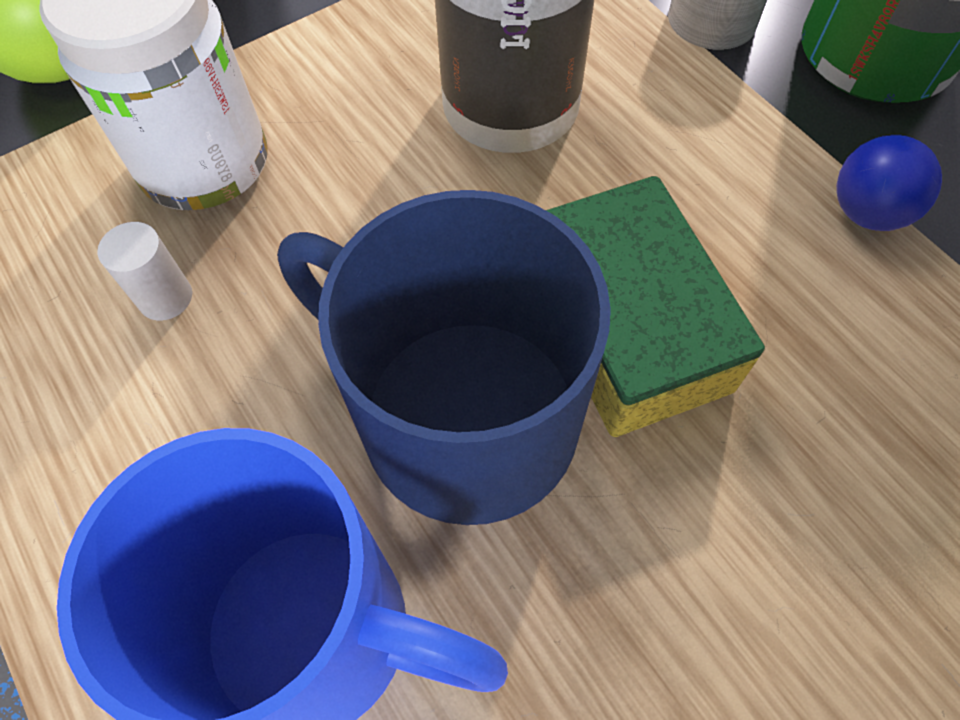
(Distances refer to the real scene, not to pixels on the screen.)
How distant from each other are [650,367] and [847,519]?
9.5cm

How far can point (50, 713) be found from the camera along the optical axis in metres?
0.256

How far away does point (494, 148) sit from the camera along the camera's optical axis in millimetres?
362

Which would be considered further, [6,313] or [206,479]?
[6,313]

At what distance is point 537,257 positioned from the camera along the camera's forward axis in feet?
0.846

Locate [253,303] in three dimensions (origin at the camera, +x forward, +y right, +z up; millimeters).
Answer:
(327, -97, 24)

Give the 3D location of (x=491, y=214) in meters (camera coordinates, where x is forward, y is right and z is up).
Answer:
(0.249, 0.004, 0.047)

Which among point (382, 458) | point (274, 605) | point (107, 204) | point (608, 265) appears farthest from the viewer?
point (107, 204)

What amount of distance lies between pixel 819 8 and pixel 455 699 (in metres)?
0.348

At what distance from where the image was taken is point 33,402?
308mm

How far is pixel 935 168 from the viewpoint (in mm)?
310

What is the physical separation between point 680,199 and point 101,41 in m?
0.242

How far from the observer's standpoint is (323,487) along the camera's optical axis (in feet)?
0.666

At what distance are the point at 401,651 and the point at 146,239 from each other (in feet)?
0.649

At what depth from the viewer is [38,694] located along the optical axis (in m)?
0.259

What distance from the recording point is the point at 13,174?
36.1cm

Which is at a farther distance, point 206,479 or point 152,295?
point 152,295
